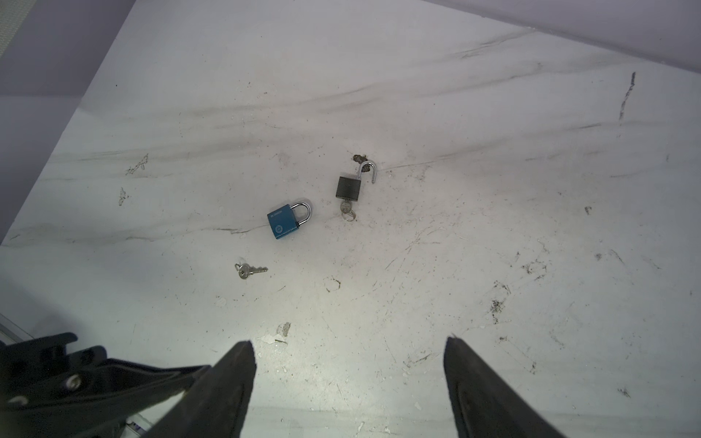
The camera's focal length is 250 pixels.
Operator: How should the black padlock at (348, 188) be displaced, using the camera's left/right, up/down and forward/back directions, so that it sits where the blue padlock at (286, 222) is? Give it in centimetres.
Robot: 8.8 centimeters left, then 4.5 centimeters down, then 0.1 centimeters back
Operator: To get the loose key at (248, 270) onto the black padlock at (348, 188), is the required image direction down or up?
Robot: Up
Operator: In image terms, is the needed movement of the loose key at (248, 270) to the left or to the right to align it with the gripper?
Robot: Right
Operator: Quick check: if the gripper pushes 10 centimeters straight ahead, do the fingertips stop short of the loose key at (248, 270)? Reply YES or NO.
Robot: YES
